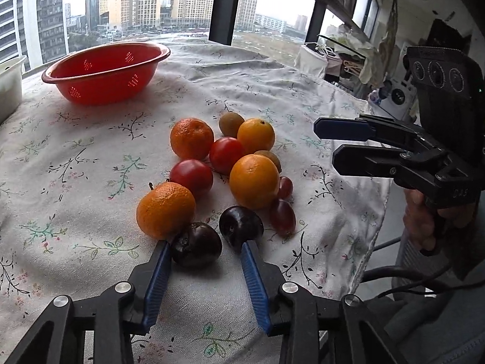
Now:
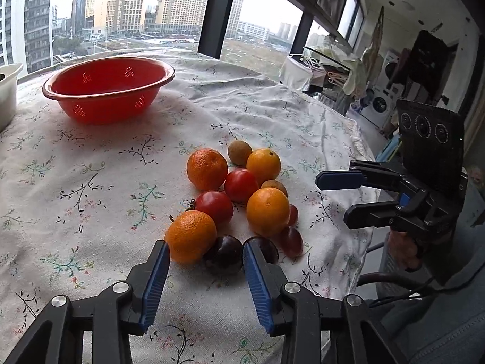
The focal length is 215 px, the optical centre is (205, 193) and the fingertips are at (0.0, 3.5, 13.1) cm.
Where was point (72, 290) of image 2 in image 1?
[40, 254]
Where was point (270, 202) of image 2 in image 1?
[253, 168]
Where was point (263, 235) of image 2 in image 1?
[248, 207]
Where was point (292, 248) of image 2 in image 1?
[283, 225]
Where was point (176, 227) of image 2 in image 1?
[151, 199]
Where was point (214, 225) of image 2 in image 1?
[192, 197]
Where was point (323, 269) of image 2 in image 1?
[319, 250]
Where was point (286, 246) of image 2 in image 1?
[275, 222]
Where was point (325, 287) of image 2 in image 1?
[320, 273]
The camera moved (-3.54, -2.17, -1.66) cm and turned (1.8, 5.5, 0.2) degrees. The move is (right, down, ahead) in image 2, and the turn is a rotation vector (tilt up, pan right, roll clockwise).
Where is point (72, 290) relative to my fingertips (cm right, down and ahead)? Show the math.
Same point in image 1: (40, 254)
Lens distortion: too large to triangulate
Depth by eye ≈ 12.7 cm
Right of the camera ≈ -10.0 cm
Down from the camera ≈ 7.3 cm
From the fingertips = (right, down, depth) - fingertips = (-10.0, 7.3, 12.7) - (0.0, 3.5, 13.1) = (-10.0, 3.8, -0.4) cm
Is that point where the fingertips would close? no
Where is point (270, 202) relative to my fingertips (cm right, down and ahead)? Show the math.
Same point in image 1: (253, 168)
Lens distortion: small
With the camera's turn undone = (253, 168) rotated by (-1.8, -5.5, -0.2) degrees = (232, 175)
Parallax in x = 232 - 270 = -38 px
Pixels from centre = 232 - 205 = 27 px
Depth = (focal length * move right - pixels from centre * move ahead) / parallax = (215 * (-3.54) - 27 * (-1.66)) / (-38) = (-761.1 - (-44.82)) / (-38) = -716.28 / (-38) = 18.8 cm
Right of the camera ≈ 5.9 cm
Down from the camera ≈ 0.9 cm
From the fingertips = (right, down, depth) - fingertips = (5.9, 0.9, 18.8) - (0.0, 3.5, 13.1) = (5.9, -2.6, 5.7) cm
Is that point where the fingertips would close? no
